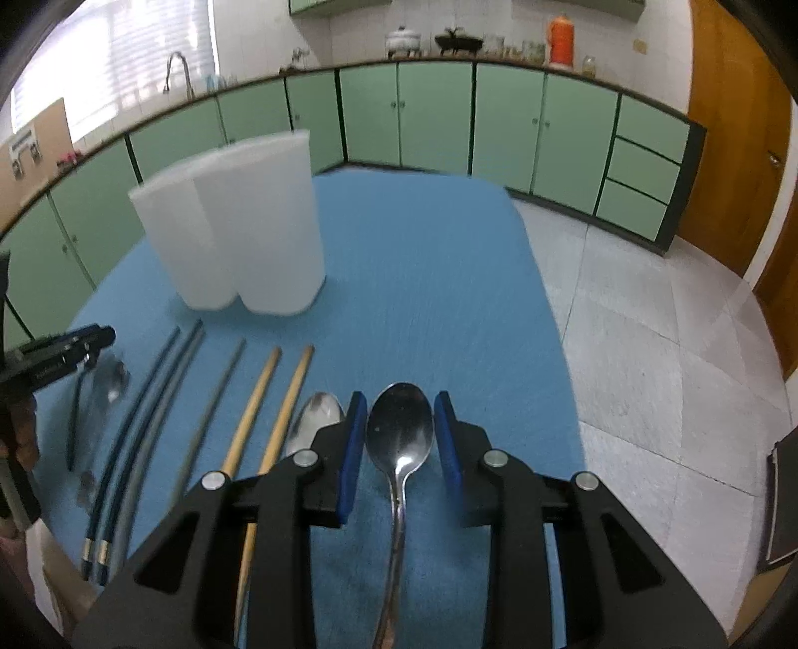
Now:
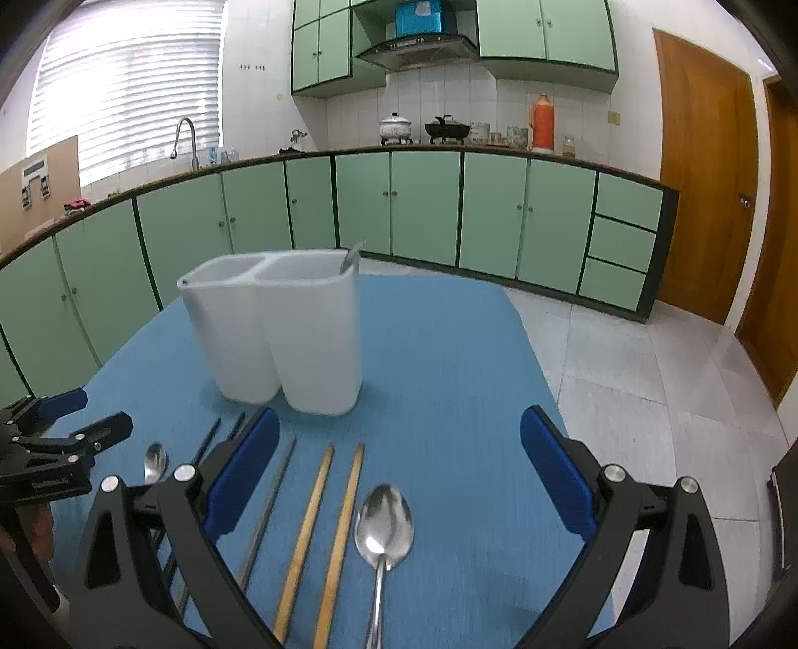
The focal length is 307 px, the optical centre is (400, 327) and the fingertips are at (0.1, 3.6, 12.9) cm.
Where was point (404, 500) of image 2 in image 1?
[341, 410]
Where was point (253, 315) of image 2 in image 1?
[199, 211]
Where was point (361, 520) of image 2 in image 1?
[294, 432]
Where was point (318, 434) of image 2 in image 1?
[269, 336]
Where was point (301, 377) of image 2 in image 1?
[250, 275]
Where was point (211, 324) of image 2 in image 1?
[161, 231]
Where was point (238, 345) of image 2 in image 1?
[189, 248]
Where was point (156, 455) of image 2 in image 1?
[119, 376]
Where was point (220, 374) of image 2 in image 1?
[178, 281]
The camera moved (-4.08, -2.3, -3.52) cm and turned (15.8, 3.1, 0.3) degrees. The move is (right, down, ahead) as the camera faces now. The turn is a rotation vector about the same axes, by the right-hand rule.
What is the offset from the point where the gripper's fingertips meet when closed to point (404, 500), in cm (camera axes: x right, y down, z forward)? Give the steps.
Same point in image 1: (341, 410)
Lens distortion: large, but it has little effect on this depth
Without the rotation = (341, 410) rotated by (-15.8, -3.1, -0.3) degrees = (316, 513)
Disparity in x = 316 - 404 = -88 px
Pixels from centre = 316 - 400 = -84 px
Depth = (focal length × move right - pixels from centre × move ahead) / disparity = (307 × (-4.08) - (-84) × (-3.52)) / (-88) = (-1252.56 - 295.68) / (-88) = -1548.24 / (-88) = 17.6 cm
Right of the camera ≈ 0.2 cm
Down from the camera ≈ 11.2 cm
Offset = (right, down, depth) - fingertips = (0.2, 11.2, 17.6) - (0.1, 3.6, 12.9) = (0.1, 7.6, 4.7) cm
Is that point where the fingertips would close? no
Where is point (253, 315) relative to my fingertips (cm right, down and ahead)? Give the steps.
Same point in image 1: (199, 211)
Lens distortion: too large to triangulate
Estimated depth ≈ 21.3 cm
Right of the camera ≈ -11.1 cm
Down from the camera ≈ -0.9 cm
Offset = (right, down, depth) - fingertips = (-11.1, -0.9, 21.3) - (0.1, 3.6, 12.9) = (-11.2, -4.5, 8.4) cm
Is that point where the fingertips would close? no
